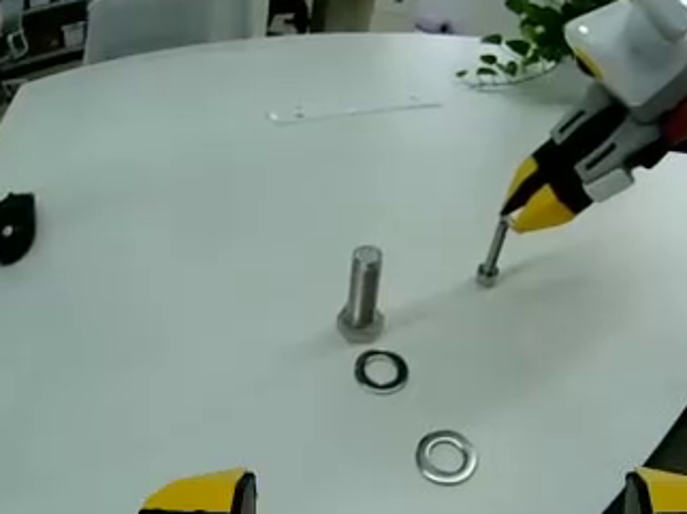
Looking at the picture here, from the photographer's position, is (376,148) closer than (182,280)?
No

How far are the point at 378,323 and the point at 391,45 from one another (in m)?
1.028

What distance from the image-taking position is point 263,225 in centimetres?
41.9

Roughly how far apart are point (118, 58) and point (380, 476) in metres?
1.102

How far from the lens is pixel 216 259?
0.375m

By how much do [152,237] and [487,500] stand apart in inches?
13.68

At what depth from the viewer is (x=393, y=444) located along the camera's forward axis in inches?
9.89

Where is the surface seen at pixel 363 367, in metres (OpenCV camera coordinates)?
(0.013, 0.074, 0.296)

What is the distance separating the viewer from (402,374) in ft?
0.962

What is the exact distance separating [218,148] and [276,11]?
3114 mm

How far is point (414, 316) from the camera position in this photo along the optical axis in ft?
1.105

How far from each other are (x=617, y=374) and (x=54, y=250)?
0.508m

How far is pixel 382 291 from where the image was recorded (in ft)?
1.176

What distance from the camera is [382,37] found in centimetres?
122.7

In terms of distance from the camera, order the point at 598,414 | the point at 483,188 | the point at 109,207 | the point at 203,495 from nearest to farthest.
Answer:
1. the point at 203,495
2. the point at 598,414
3. the point at 109,207
4. the point at 483,188

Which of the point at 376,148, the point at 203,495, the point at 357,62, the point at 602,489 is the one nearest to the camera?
the point at 203,495

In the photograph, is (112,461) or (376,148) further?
(376,148)

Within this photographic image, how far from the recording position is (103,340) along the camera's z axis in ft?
0.973

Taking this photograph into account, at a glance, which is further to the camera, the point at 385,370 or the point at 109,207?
the point at 109,207

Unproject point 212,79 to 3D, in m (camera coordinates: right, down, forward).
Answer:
(-0.254, -0.327, 0.775)

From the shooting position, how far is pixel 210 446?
242mm

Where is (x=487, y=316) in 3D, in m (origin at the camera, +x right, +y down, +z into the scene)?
(0.113, 0.047, 0.341)

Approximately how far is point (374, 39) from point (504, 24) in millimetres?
2495
